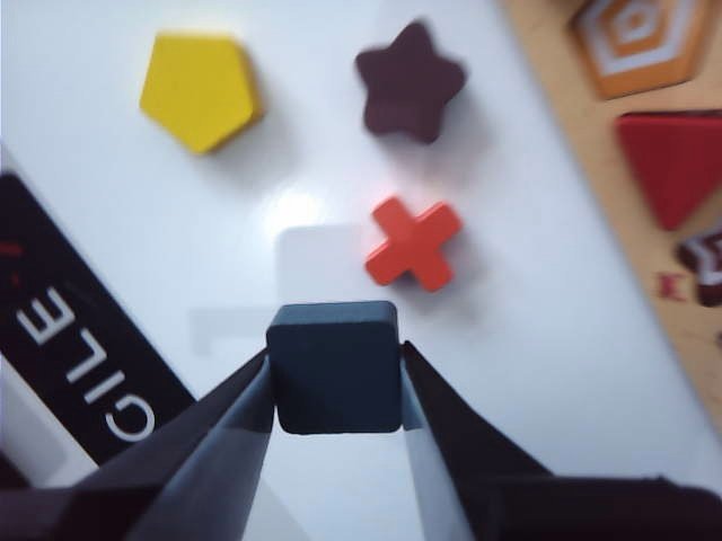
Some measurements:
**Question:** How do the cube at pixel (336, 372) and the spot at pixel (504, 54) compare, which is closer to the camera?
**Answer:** The cube at pixel (336, 372).

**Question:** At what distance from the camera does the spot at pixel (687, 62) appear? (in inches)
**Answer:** 5.6in.

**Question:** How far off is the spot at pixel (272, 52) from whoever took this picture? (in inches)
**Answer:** 6.4in.

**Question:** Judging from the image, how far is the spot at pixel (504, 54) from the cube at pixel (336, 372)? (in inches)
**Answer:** 4.4in.

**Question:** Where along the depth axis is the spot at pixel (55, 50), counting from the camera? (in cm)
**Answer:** 16.4cm.

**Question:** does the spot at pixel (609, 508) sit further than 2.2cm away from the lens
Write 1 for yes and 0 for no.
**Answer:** 1

